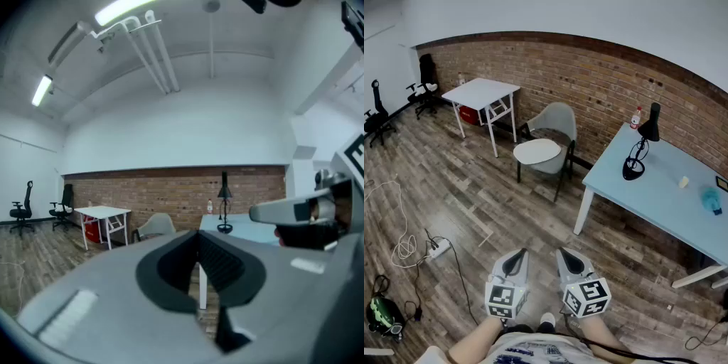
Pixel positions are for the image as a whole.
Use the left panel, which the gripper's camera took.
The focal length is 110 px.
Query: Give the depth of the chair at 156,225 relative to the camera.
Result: 1.37 m.
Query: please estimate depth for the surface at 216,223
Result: 1.05 m.
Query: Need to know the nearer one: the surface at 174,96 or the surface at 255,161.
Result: The surface at 255,161.
